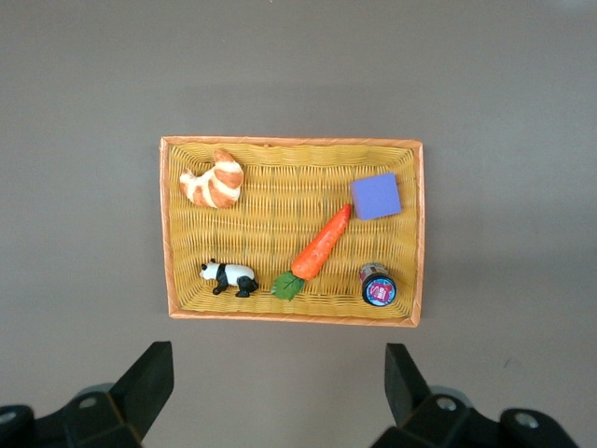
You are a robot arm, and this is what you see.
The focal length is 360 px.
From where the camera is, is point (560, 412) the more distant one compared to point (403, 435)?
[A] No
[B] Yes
B
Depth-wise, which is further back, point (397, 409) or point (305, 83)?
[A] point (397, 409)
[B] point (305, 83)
B
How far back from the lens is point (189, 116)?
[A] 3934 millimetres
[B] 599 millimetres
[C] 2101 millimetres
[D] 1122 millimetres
B
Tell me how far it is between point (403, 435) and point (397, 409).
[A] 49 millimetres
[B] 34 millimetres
A
